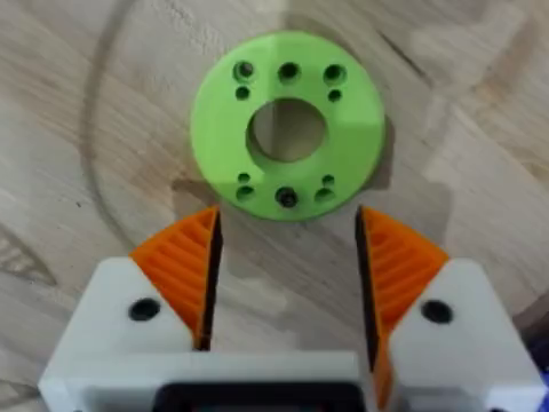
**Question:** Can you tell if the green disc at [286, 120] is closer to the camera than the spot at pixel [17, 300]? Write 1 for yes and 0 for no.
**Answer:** 1

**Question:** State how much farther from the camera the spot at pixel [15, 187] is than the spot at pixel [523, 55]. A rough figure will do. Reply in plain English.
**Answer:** That's about 0.04 m.

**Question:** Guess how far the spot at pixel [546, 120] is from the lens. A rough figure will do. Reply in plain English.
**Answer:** It's about 0.20 m away.

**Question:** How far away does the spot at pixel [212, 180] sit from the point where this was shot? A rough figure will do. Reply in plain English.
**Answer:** Close to 0.20 m.

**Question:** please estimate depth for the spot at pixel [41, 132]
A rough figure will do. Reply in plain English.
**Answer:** I'd say 0.21 m.

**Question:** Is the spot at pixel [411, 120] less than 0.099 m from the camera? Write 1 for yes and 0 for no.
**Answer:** 0

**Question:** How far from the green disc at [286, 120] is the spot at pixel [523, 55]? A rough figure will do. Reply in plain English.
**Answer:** My estimate is 0.11 m.

